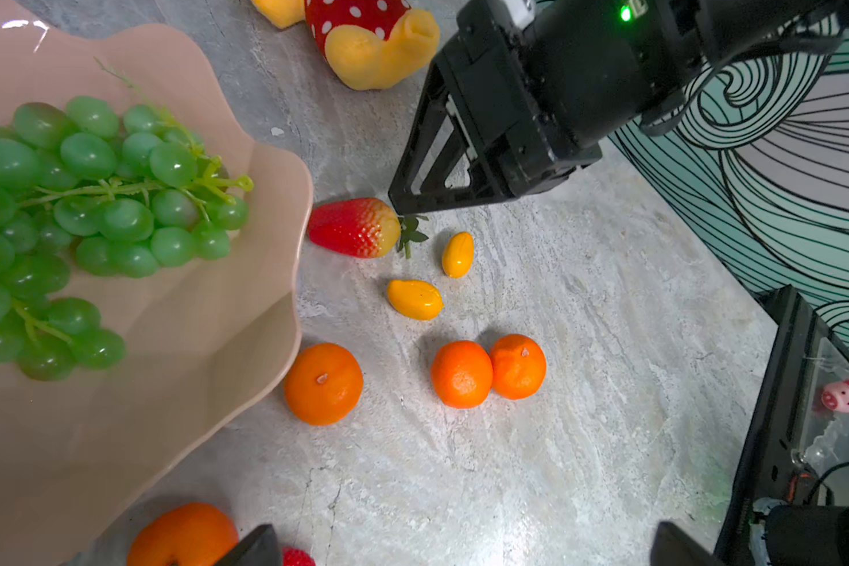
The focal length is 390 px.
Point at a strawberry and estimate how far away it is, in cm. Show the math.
Pixel: (357, 228)
Endpoints: (367, 198), (367, 258)
Size in pixels = 258 - 198 = 60 px
Real size ~ 3.8 cm
Depth = focal length * real size / size in pixels = 390 * 3.8 / 60 = 24.7 cm
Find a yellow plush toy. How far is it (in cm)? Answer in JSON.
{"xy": [376, 39], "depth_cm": 27.4}
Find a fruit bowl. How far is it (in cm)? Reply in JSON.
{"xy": [39, 456], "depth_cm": 16.0}
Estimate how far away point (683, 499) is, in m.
0.313
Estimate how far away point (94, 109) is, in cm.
18.1
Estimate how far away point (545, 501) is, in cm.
26.7
